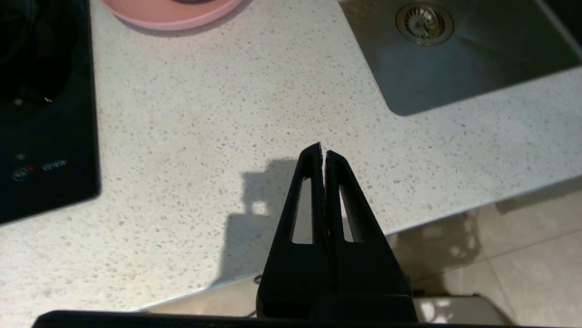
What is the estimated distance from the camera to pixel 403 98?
303mm

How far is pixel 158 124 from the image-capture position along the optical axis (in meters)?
0.299

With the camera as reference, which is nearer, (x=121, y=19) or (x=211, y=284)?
(x=211, y=284)

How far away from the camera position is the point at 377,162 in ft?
0.917

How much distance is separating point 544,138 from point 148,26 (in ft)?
1.377

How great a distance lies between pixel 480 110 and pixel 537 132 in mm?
55

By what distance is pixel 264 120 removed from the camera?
29.7 centimetres

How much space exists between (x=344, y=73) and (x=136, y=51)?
233 mm

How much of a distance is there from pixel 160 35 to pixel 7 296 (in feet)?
0.944

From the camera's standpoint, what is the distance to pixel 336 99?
0.302m

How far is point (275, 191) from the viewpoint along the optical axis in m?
0.274

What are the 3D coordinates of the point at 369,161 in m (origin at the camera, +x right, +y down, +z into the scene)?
(0.073, -0.008, 0.280)

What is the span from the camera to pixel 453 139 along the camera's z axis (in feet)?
0.932

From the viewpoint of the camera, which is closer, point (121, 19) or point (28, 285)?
point (28, 285)

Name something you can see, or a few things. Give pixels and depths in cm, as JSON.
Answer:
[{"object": "black hob", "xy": [46, 105], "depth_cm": 30.2}]

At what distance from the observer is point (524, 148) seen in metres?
0.279

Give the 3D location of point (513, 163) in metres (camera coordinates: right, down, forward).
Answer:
(0.207, -0.005, 0.275)

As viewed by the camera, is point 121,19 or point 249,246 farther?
point 121,19
